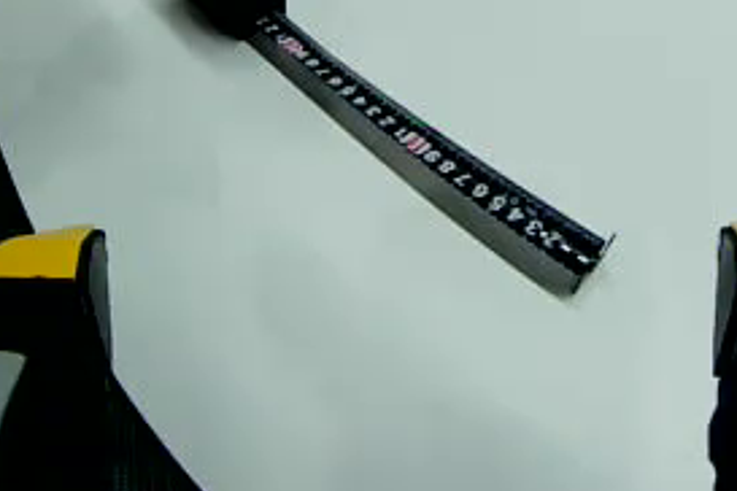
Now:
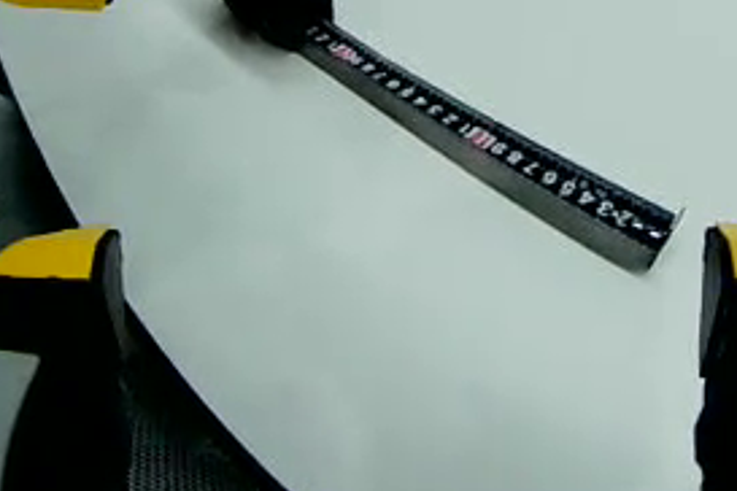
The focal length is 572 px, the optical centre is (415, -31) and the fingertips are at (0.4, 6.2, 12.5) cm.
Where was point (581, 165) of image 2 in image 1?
[513, 181]
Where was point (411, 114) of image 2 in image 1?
[350, 114]
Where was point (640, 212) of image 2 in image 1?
[570, 234]
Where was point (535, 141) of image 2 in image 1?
[469, 151]
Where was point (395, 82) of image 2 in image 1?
[337, 79]
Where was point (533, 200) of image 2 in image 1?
[463, 214]
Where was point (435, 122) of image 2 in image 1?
[373, 124]
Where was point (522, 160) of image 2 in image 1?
[454, 170]
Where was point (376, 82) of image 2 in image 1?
[319, 78]
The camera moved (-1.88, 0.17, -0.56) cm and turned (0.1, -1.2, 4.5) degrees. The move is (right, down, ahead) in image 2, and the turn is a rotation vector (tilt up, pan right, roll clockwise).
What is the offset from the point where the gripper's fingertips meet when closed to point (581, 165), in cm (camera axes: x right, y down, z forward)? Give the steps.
Match in image 1: (513, 181)
Lens distortion: too large to triangulate
Depth ≈ 24.3 cm
Right of the camera ≈ 7.6 cm
Down from the camera ≈ 9.0 cm
From the fingertips = (right, down, depth) − fingertips = (7.6, 9.0, 24.3) − (0.4, 6.2, 12.5) = (7.2, 2.8, 11.8) cm
Between the fingers? no
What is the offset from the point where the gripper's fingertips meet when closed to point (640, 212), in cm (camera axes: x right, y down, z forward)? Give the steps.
Match in image 1: (570, 234)
Lens distortion: too large to triangulate
Depth ≈ 21.8 cm
Right of the camera ≈ 9.8 cm
Down from the camera ≈ 10.5 cm
From the fingertips = (right, down, depth) − fingertips = (9.8, 10.5, 21.8) − (0.4, 6.2, 12.5) = (9.4, 4.3, 9.3) cm
Between the fingers? no
